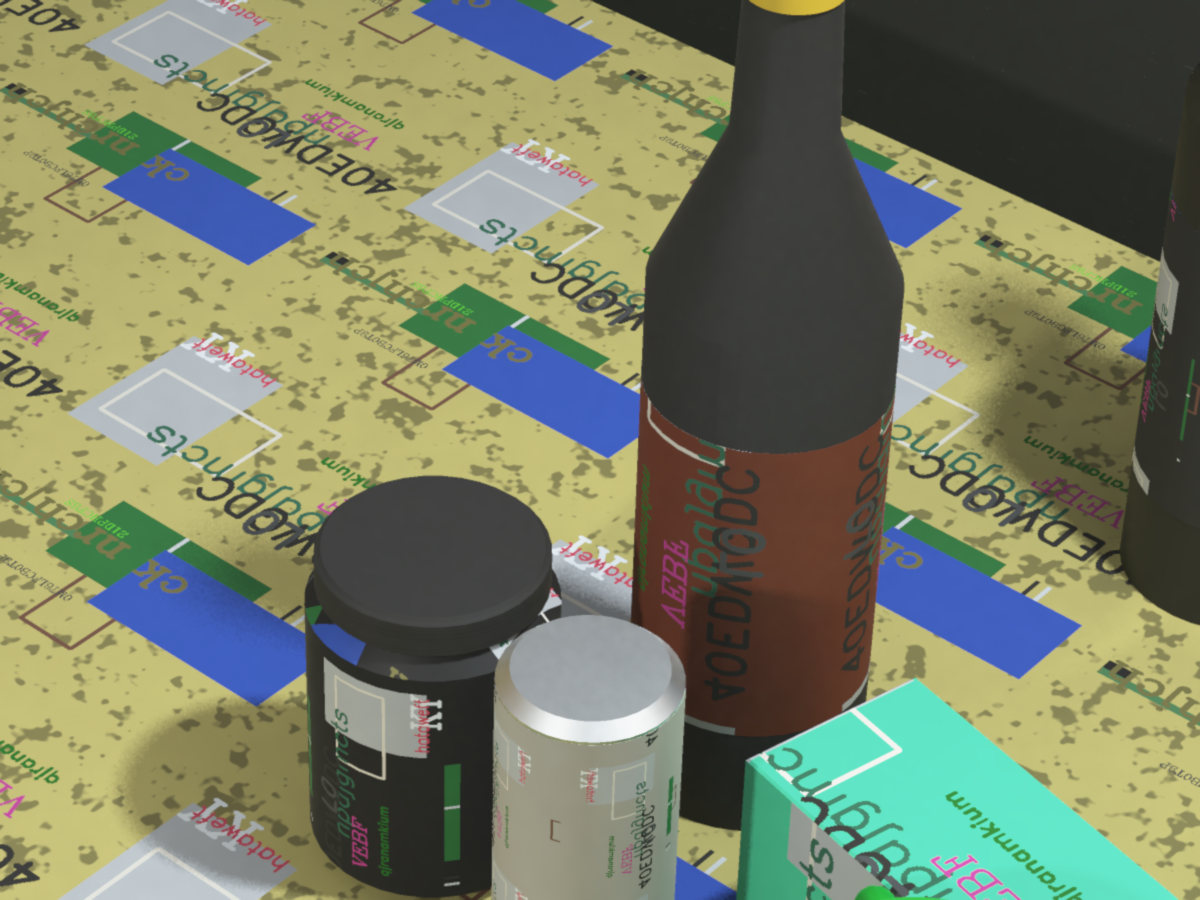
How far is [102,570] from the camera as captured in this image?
1.27 meters

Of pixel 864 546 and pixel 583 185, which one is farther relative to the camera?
pixel 583 185

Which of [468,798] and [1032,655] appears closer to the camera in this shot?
[468,798]

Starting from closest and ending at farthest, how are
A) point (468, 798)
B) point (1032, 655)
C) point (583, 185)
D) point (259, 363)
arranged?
point (468, 798) → point (1032, 655) → point (259, 363) → point (583, 185)

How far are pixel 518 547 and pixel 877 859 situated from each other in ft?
0.47

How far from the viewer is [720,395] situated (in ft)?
3.55

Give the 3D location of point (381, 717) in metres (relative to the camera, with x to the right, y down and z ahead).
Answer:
(-0.064, 0.079, 1.105)

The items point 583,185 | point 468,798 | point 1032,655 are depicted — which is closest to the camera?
point 468,798

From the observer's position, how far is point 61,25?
1555 millimetres

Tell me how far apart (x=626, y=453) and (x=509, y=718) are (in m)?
0.32

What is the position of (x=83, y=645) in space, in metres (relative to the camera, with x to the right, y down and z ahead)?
(-0.171, 0.065, 1.244)

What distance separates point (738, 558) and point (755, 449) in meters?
0.04

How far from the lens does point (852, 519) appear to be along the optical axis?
1.12m

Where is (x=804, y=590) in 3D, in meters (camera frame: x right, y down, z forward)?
(0.061, 0.042, 1.125)

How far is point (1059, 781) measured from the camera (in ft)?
3.95

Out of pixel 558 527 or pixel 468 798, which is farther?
pixel 558 527

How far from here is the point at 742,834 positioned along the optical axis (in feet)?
3.63

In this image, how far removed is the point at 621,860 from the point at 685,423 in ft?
0.43

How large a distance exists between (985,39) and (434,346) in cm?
41.4

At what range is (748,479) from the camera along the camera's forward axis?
1097 millimetres

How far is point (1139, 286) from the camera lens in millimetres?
1426

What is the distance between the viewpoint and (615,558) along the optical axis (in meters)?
1.29

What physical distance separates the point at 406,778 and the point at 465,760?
19mm
